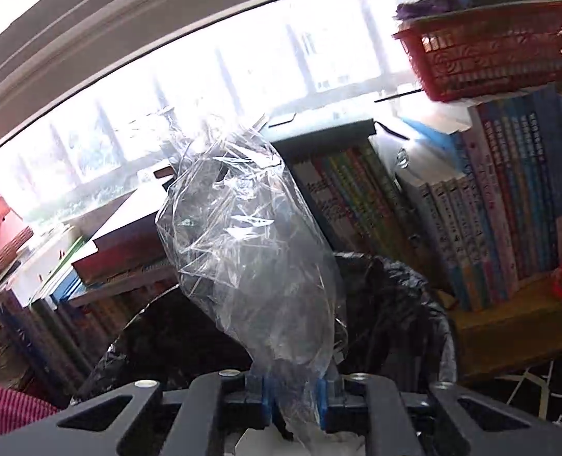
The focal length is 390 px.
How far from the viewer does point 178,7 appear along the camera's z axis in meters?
0.45

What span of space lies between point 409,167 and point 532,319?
0.758 ft

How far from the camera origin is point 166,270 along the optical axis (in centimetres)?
43.1

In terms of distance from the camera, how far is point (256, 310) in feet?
0.32

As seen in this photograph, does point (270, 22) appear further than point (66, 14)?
Yes

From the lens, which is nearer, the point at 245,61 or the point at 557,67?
the point at 557,67

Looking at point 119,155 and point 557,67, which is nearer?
point 557,67

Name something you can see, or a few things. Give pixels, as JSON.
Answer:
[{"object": "crumpled clear plastic wrapper", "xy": [246, 245]}]

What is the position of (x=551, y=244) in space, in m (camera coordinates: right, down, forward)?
(0.319, 0.011, 0.376)

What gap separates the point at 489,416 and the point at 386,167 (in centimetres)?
35.8

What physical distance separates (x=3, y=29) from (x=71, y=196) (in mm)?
377

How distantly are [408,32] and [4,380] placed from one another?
717 mm

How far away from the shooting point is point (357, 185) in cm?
41.5

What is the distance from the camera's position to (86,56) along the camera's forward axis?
486 millimetres

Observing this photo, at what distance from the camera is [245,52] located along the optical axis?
569mm

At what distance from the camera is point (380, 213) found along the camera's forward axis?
0.42 metres

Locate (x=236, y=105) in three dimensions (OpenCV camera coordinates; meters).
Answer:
(-0.073, -0.201, 0.609)

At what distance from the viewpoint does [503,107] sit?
32.5 centimetres
